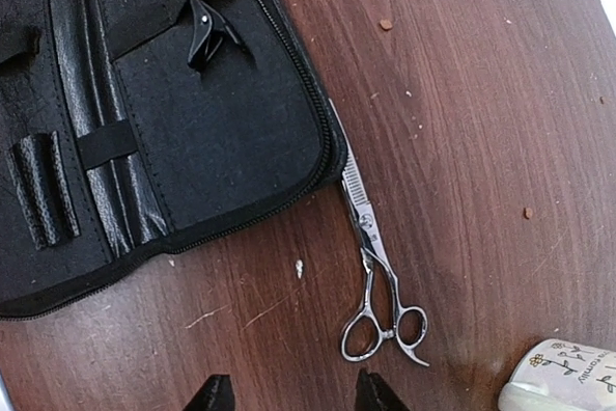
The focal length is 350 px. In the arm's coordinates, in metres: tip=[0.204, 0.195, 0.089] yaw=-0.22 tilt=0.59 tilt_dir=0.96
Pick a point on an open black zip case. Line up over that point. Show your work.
Open black zip case: pixel (212, 132)
Spot straight below the gripper: (255, 330)
Error right in the picture ≈ -0.022 m
Error up in the picture ≈ 0.094 m
Picture right, in the arm's axes = (cos(yaw), sin(yaw)) = (cos(-0.22), sin(-0.22)) = (0.976, -0.218)
Picture up, in the arm's axes = (-sin(yaw), cos(yaw)) = (0.218, 0.976)
Move = error right × picture right + error up × picture up = -0.022 × (0.976, -0.218) + 0.094 × (0.218, 0.976) = (-0.001, 0.097) m
Goal = tip + move = (0.204, 0.195) + (-0.001, 0.097) = (0.203, 0.292) m
Distance to move = √((-0.001)² + 0.097²) = 0.097 m
Lined up before the move (within 0.02 m)? 0.097 ≥ 0.02, so no
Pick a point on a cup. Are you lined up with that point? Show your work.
Cup: pixel (564, 391)
Spot straight below the gripper: (255, 330)
Error right in the picture ≈ 0.181 m
Error up in the picture ≈ -0.060 m
Picture right, in the arm's axes = (cos(yaw), sin(yaw)) = (cos(-0.22), sin(-0.22)) = (0.976, -0.218)
Picture up, in the arm's axes = (-sin(yaw), cos(yaw)) = (0.218, 0.976)
Move = error right × picture right + error up × picture up = 0.181 × (0.976, -0.218) + (-0.060) × (0.218, 0.976) = (0.164, -0.098) m
Goal = tip + move = (0.204, 0.195) + (0.164, -0.098) = (0.368, 0.097) m
Distance to move = √(0.164² + (-0.098)²) = 0.191 m
Lined up (within 0.02 m)? 0.191 ≥ 0.02, so no
